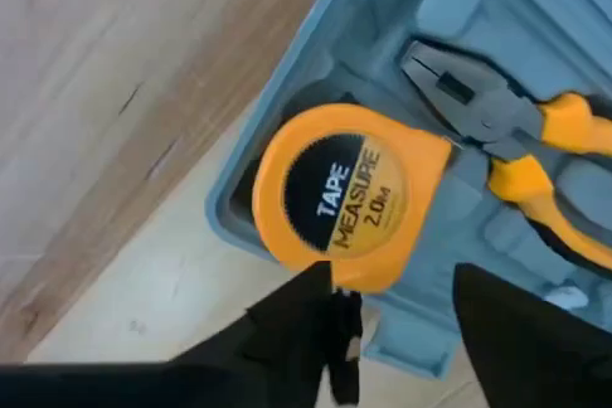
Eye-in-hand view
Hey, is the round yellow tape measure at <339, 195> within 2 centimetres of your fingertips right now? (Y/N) N
